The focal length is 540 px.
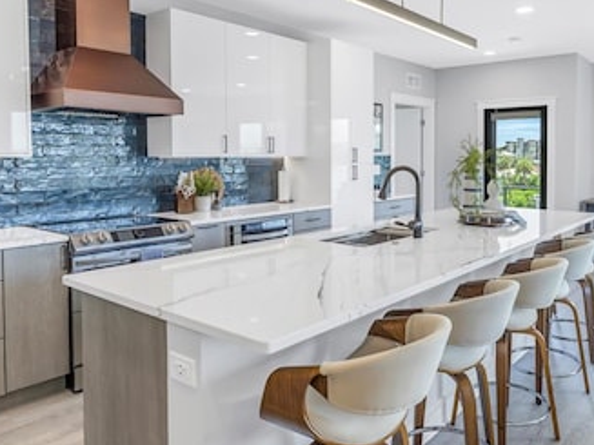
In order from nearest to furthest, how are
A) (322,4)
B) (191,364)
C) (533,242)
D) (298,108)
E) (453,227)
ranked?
(191,364) → (533,242) → (453,227) → (322,4) → (298,108)

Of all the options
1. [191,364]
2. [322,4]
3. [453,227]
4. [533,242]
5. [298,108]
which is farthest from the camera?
[298,108]

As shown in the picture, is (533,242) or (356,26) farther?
(356,26)

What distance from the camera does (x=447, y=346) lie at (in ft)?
6.21

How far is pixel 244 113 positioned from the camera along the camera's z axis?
4597 millimetres

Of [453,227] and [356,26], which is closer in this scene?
[453,227]

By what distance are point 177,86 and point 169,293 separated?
2.66 metres

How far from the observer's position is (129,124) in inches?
166

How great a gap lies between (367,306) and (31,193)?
286 centimetres

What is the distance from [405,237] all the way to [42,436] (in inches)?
79.8

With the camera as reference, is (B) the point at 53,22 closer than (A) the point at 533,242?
No

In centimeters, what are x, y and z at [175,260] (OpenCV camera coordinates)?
(-49, 15, 237)

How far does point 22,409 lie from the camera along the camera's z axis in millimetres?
3280

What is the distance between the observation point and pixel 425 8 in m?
4.19

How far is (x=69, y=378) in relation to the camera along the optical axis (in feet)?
11.4

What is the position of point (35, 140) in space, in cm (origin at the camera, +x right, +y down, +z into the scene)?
(-164, -54, 374)

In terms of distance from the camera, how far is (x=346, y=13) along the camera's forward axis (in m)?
4.53

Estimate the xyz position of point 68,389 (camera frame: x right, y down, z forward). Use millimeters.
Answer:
(-1292, 953, 3481)

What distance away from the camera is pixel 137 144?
14.0ft

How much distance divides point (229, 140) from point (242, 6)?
1.13m

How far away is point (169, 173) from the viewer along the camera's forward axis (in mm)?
4491

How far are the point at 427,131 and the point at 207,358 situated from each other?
20.4ft

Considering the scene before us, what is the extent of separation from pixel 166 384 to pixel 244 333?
48cm
